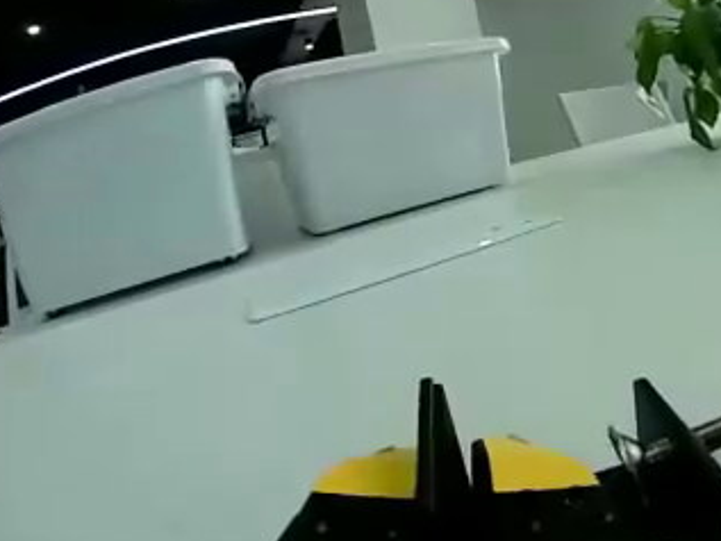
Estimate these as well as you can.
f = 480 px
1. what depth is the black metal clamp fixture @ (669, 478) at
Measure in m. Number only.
0.079
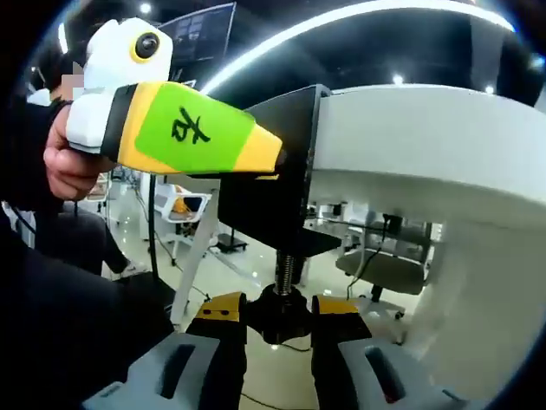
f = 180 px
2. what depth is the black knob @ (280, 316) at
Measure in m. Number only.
0.080
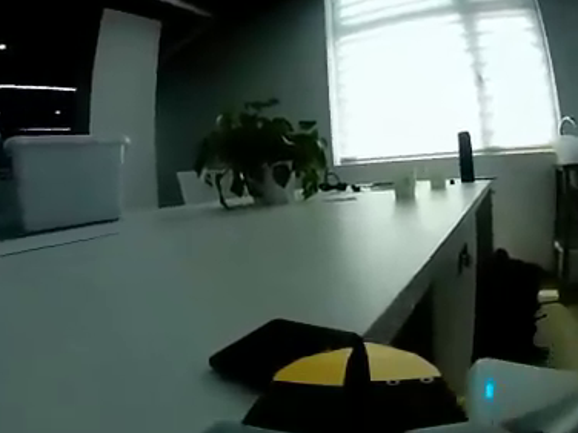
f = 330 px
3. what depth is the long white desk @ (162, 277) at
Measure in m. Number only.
0.289
